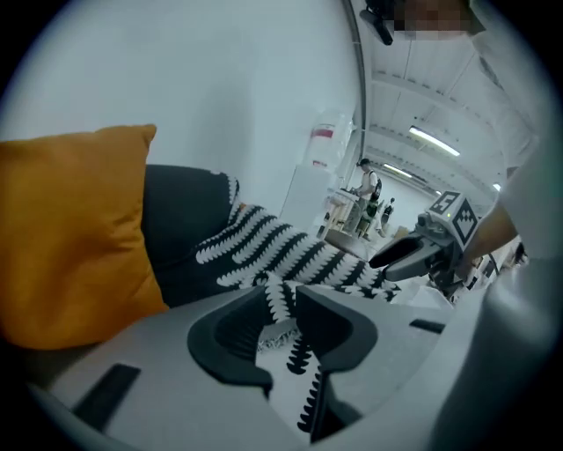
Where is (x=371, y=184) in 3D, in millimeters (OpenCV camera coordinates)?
(1692, -679, 2094)

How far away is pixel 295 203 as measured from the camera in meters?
1.040

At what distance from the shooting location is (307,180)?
0.941 m

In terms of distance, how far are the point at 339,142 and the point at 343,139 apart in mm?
39

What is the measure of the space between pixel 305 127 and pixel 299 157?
24.9 centimetres

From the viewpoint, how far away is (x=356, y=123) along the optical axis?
2.440m

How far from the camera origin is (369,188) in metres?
2.139

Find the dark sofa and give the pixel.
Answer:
(181, 229)

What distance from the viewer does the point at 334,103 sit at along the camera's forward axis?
1076mm

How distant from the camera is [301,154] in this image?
1.015 meters

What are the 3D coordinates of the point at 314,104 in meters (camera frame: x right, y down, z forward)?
(0.283, -0.958, 0.848)

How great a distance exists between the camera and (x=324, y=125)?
2.754 feet

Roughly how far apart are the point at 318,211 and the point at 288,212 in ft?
0.834

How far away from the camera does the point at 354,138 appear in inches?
113.24
